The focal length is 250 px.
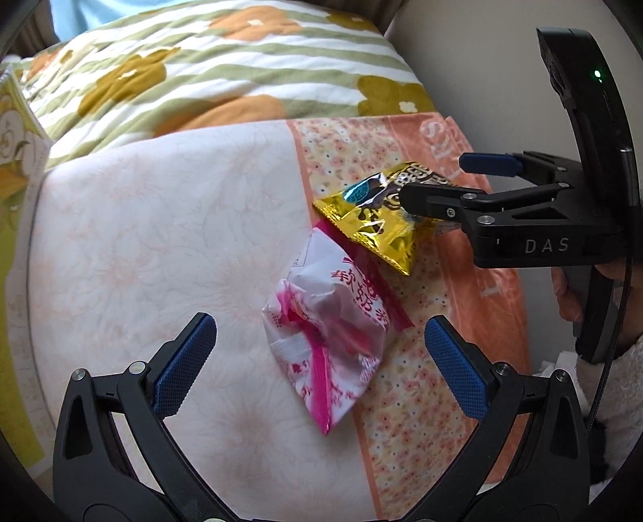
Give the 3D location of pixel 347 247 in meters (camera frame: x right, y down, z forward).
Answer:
(0.019, 0.001, 0.179)

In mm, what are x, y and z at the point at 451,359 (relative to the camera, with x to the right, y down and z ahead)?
(50, 44, 79)

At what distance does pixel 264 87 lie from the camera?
18.17 inches

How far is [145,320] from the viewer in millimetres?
130

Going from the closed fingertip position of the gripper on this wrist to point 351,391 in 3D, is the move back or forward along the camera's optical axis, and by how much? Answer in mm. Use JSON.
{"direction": "back", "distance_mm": 22}

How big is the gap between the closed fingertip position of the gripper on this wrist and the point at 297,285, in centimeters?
1.9

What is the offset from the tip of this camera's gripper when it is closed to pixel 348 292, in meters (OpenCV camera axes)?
(0.014, -0.011, -0.004)

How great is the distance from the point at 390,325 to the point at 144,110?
579 mm

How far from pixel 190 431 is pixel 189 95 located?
0.562 meters

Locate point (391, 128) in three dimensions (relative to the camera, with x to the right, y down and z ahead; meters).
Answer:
(0.080, -0.137, 0.255)

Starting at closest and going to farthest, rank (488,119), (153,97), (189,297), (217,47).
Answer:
1. (189,297)
2. (153,97)
3. (217,47)
4. (488,119)

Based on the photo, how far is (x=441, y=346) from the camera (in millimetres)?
88

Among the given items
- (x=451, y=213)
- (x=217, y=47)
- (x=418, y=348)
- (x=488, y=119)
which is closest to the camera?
(x=451, y=213)

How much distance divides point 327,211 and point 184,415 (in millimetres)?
181

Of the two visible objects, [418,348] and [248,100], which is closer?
[418,348]

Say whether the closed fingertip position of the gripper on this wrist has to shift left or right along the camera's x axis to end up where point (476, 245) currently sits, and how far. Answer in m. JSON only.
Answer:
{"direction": "right", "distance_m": 0.070}

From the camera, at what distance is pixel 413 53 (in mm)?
751

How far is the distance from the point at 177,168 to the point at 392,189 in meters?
0.172

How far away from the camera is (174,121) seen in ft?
1.215

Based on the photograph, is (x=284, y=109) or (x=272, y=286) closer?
(x=272, y=286)

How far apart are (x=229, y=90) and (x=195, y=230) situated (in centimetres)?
43.3

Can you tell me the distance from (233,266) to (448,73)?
941mm

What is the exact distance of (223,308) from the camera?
0.149m

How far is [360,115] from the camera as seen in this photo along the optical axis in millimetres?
499

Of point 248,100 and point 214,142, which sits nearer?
point 214,142

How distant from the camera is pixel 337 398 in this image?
0.107 meters

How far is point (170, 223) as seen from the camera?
0.156 metres
